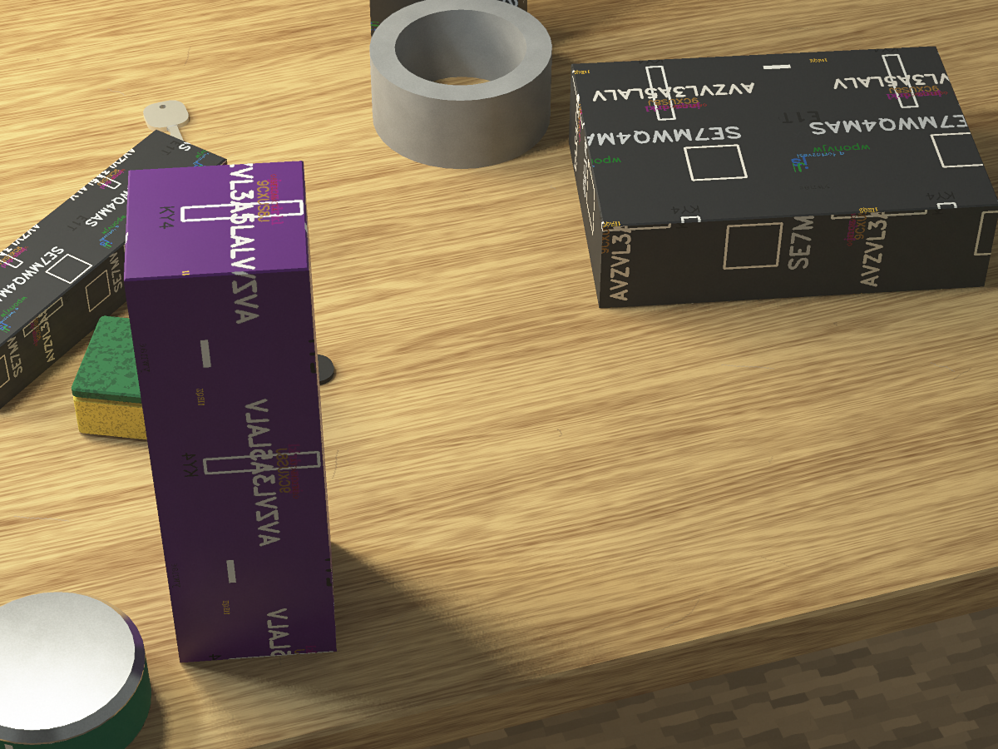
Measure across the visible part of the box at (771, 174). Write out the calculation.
True size: about 21.9 cm
Edges: (577, 186), (982, 163)
Apparent size = sqrt((982 - 577)^2 + (186 - 163)^2) = 406 px
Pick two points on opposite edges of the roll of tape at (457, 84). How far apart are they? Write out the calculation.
True size: about 10.3 cm
Edges: (371, 84), (550, 84)
Apparent size = 550 - 371 = 179 px
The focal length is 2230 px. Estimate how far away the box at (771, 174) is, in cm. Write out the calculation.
Distance from the camera = focal length * true size / apparent size = 2230 * 21.9 / 406 = 120.3 cm
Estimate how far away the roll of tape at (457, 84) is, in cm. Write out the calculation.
Distance from the camera = focal length * true size / apparent size = 2230 * 10.3 / 179 = 128.3 cm
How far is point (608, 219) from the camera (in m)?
1.153
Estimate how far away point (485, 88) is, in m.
1.253
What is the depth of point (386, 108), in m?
1.275
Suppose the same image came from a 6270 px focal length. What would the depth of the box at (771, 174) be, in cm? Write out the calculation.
Distance from the camera = focal length * true size / apparent size = 6270 * 21.9 / 406 = 338.2 cm
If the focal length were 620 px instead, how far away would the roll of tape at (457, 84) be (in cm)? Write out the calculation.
Distance from the camera = focal length * true size / apparent size = 620 * 10.3 / 179 = 35.7 cm
